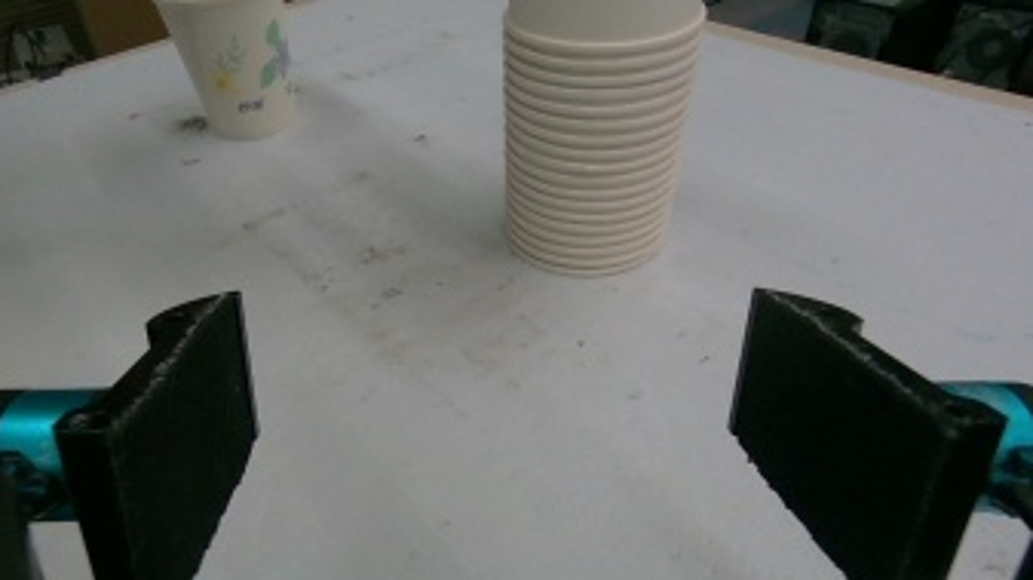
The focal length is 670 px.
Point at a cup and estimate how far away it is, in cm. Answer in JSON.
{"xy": [228, 32], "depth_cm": 36.1}
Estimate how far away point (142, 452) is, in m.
0.07
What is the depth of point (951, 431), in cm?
6.8
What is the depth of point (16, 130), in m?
0.44
